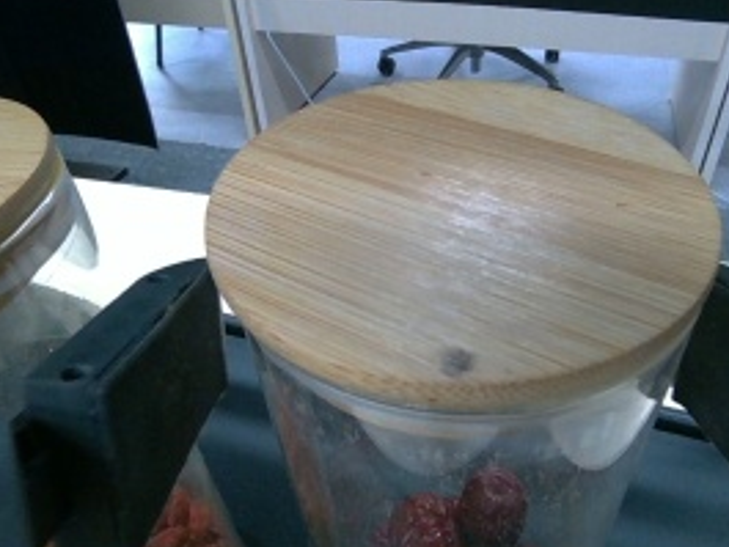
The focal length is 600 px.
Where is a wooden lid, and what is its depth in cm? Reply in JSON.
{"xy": [463, 229], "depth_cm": 6.5}
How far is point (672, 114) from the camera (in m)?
1.85
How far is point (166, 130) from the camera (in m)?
1.83
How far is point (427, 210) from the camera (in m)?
0.07
